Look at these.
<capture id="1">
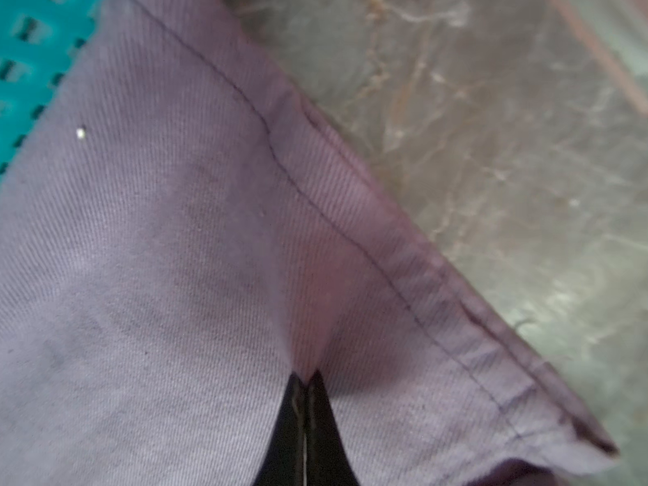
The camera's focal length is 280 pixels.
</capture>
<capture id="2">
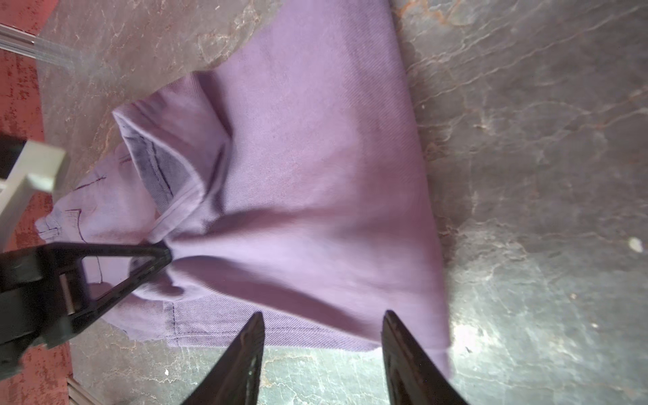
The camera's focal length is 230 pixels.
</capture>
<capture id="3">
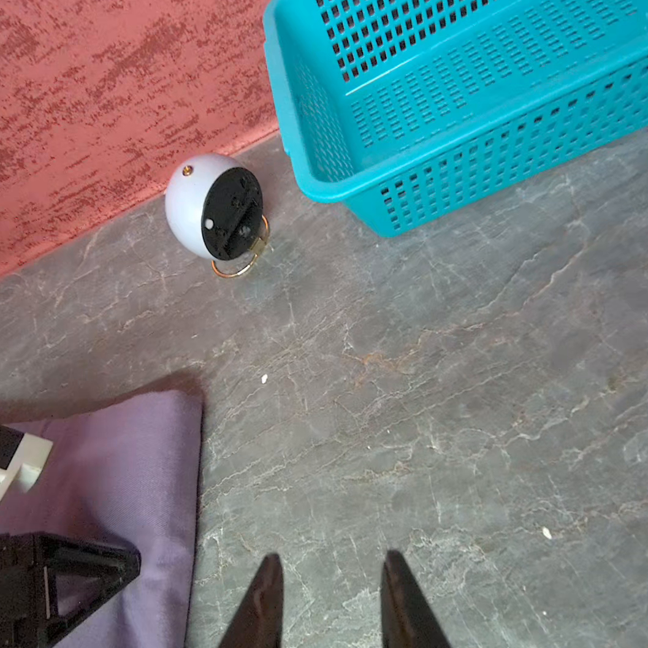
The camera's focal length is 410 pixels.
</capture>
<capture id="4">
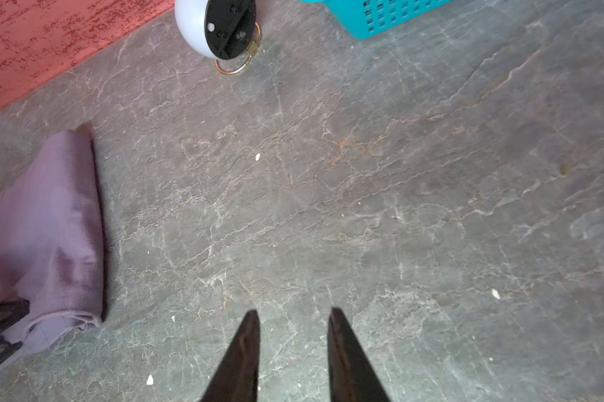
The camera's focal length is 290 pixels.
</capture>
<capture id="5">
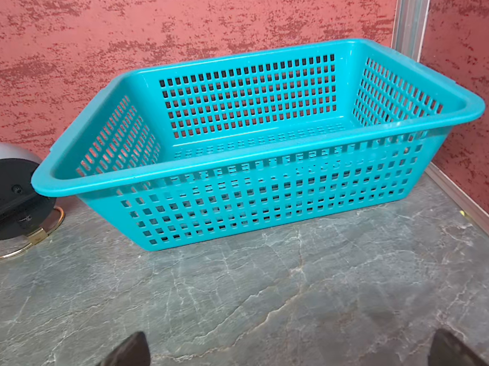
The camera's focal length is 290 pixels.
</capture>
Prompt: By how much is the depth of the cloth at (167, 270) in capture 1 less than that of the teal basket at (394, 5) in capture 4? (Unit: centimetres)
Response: 15.7 cm

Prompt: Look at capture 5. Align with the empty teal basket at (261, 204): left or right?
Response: left

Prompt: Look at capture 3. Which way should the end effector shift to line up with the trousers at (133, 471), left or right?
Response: left

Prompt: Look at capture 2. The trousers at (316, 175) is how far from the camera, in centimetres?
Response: 14.9 cm

